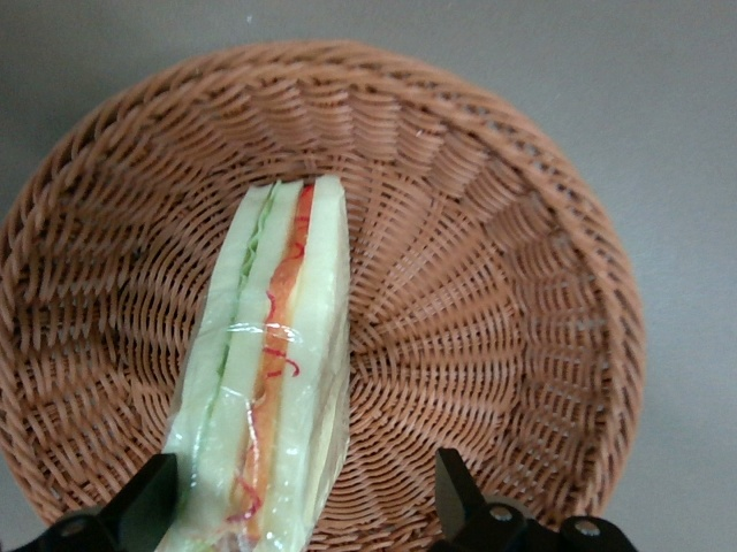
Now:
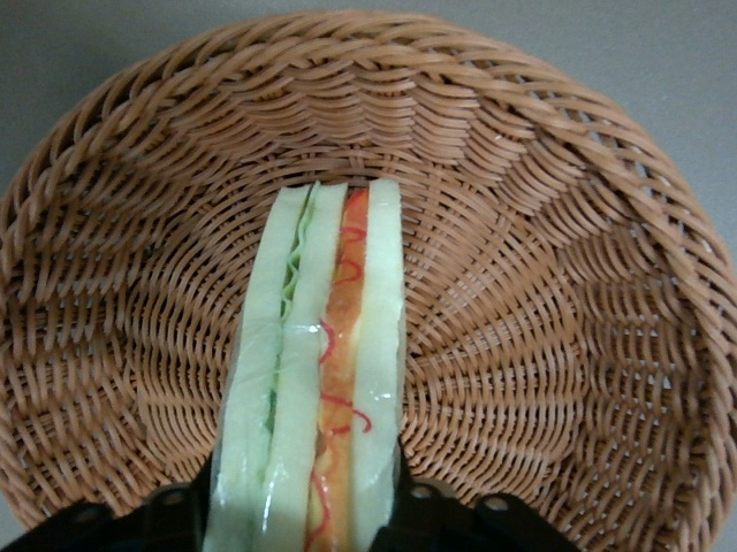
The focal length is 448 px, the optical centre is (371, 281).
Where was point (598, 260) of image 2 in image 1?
[514, 229]
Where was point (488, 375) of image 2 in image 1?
[437, 337]
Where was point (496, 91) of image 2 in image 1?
[410, 95]
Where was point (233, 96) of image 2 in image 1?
[202, 113]
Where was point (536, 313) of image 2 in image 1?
[472, 280]
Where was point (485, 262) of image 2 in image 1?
[425, 240]
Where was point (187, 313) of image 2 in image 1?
[173, 306]
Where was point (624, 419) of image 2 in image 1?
[554, 363]
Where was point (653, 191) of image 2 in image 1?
[542, 165]
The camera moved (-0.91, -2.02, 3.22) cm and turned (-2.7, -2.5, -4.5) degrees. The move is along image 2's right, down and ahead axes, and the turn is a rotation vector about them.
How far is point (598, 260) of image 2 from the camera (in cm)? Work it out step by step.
Match in image 1: (514, 229)
Lens distortion: small
Corrected for the turn = (514, 229) rotated by (2.7, 2.5, 4.5) degrees = (541, 219)
Shift in x = 541 - 598 = -57 px
Pixels from centre = 541 - 371 = 170 px
Depth = (focal length * move right - pixels from centre * move ahead) / shift = (448 * (-0.91) - 170 * 3.22) / (-57) = (-407.68 - 547.4) / (-57) = -955.08 / (-57) = 16.8 cm
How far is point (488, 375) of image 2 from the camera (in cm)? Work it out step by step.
Match in image 1: (437, 337)
Lens distortion: small
Corrected for the turn = (437, 337) rotated by (2.7, 2.5, 4.5) degrees = (453, 322)
Shift in y = 322 - 375 = -53 px
Pixels from centre = 322 - 281 = 41 px
Depth = (focal length * move down - pixels from centre * move ahead) / shift = (448 * (-2.02) - 41 * 3.22) / (-53) = (-904.96 - 132.02) / (-53) = -1036.98 / (-53) = 19.6 cm
